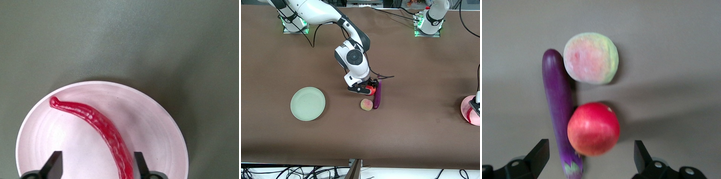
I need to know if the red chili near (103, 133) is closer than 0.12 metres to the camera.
no

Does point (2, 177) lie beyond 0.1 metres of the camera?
yes

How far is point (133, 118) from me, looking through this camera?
Around 0.210 metres.

